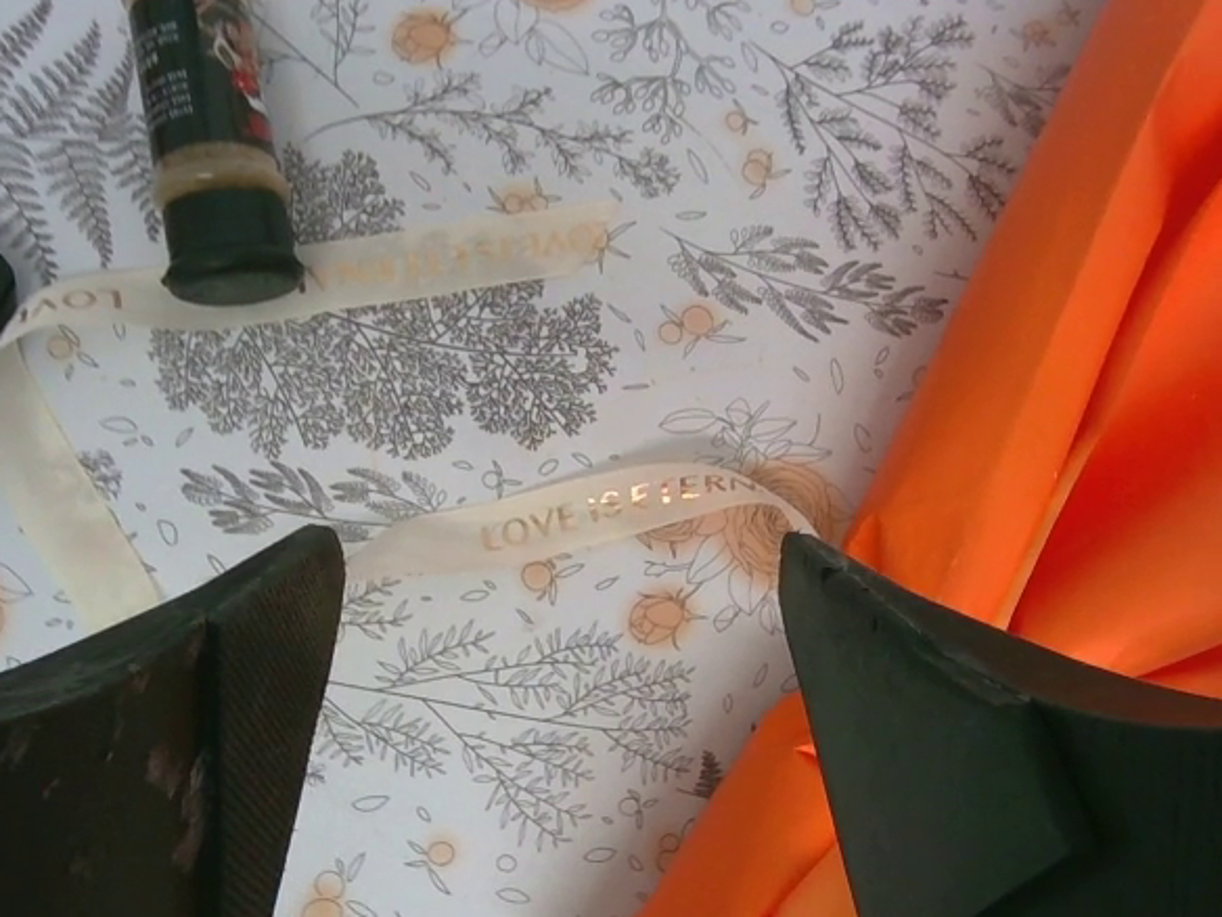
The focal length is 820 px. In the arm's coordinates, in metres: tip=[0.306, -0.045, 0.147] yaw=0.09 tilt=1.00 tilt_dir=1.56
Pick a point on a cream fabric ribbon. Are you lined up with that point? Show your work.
Cream fabric ribbon: at (86, 551)
Where the gripper would land if lowered straight down: (501, 545)
Gap right in the image ≈ -0.136 m
Gap up in the image ≈ -0.003 m
Image right, in the arm's axes = (cos(yaw), sin(yaw)) = (cos(0.09), sin(0.09)) = (0.996, 0.090)
Image up, in the arm's axes = (-sin(yaw), cos(yaw)) = (-0.090, 0.996)
Move = gap right * image right + gap up * image up = -0.136 * (0.996, 0.090) + (-0.003) * (-0.090, 0.996) = (-0.135, -0.015) m
New position = tip + move = (0.306, -0.045) + (-0.135, -0.015) = (0.171, -0.060) m
Length of the move = sqrt((-0.135)^2 + (-0.015)^2) = 0.136 m
Lined up (within 0.02 m)? 0.136 >= 0.02, so no
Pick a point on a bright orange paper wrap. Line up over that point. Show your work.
Bright orange paper wrap: at (1049, 499)
Where the gripper would land if lowered straight down: (501, 545)
Gap right in the image ≈ 0.163 m
Gap up in the image ≈ 0.014 m
Image right, in the arm's axes = (cos(yaw), sin(yaw)) = (cos(0.09), sin(0.09)) = (0.996, 0.090)
Image up, in the arm's axes = (-sin(yaw), cos(yaw)) = (-0.090, 0.996)
Move = gap right * image right + gap up * image up = 0.163 * (0.996, 0.090) + 0.014 * (-0.090, 0.996) = (0.161, 0.029) m
New position = tip + move = (0.306, -0.045) + (0.161, 0.029) = (0.467, -0.016) m
Length of the move = sqrt(0.161^2 + 0.029^2) = 0.164 m
Already lined up (within 0.02 m)? 0.164 >= 0.02, so no
